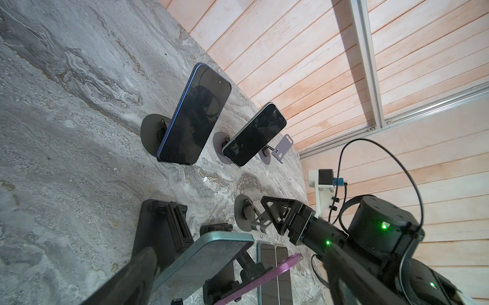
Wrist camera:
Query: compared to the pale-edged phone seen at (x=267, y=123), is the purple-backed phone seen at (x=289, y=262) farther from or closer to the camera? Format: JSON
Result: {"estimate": "closer"}
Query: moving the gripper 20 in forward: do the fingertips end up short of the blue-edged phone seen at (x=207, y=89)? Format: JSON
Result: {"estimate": false}
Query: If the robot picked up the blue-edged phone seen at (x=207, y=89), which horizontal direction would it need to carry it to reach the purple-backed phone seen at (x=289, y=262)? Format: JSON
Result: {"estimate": "right"}
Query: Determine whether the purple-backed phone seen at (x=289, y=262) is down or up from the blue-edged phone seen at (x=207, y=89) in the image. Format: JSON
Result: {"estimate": "down"}
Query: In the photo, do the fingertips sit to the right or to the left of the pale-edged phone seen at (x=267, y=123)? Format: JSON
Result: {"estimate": "left"}
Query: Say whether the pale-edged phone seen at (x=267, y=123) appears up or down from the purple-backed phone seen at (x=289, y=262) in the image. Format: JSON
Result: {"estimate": "up"}
